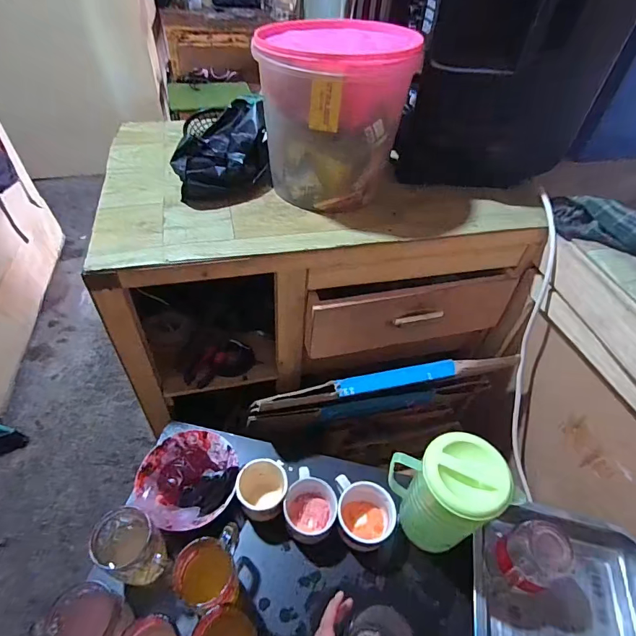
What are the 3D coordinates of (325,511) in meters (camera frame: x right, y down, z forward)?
(0.013, 0.314, 0.661)

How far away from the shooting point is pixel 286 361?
85.9cm

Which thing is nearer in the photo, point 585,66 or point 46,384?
point 585,66

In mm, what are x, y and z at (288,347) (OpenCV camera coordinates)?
(-60, 60, 827)

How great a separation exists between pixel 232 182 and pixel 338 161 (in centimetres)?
19.2

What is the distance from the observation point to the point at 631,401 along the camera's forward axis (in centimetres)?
64.7

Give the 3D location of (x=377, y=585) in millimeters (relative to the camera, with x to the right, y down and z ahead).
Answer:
(89, 398, 607)

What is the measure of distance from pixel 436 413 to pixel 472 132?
0.572 metres

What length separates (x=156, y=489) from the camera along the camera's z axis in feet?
2.086

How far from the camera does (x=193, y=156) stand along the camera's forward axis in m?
0.703

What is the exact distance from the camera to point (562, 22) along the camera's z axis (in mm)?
599

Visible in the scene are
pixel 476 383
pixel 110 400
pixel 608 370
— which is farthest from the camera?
pixel 110 400

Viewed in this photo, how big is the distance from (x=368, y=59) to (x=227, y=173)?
0.945 ft

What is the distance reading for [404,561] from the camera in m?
0.626

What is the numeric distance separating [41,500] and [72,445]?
0.199 metres

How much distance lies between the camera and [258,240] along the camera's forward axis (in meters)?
0.661

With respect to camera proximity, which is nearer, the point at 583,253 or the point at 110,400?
the point at 583,253

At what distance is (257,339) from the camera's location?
3.077 ft

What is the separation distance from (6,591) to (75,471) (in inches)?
14.57

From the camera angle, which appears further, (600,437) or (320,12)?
(320,12)

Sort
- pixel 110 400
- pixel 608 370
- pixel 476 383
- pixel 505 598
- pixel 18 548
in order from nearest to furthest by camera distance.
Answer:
pixel 505 598
pixel 608 370
pixel 476 383
pixel 18 548
pixel 110 400

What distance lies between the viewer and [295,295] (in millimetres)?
723

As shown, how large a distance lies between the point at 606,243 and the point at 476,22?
41.7 centimetres
